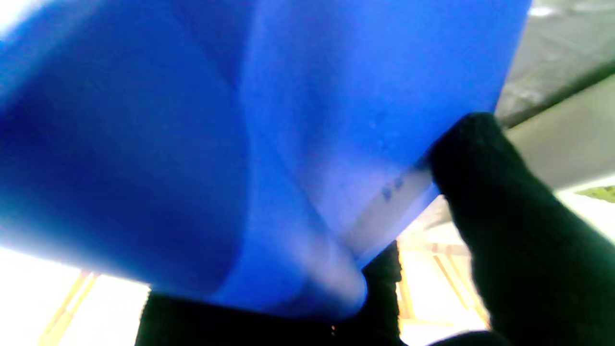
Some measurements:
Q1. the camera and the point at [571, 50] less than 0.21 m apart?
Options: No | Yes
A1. Yes

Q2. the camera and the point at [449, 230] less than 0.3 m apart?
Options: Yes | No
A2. Yes

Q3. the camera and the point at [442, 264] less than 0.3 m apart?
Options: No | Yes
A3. No

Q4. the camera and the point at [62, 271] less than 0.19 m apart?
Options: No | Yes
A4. No

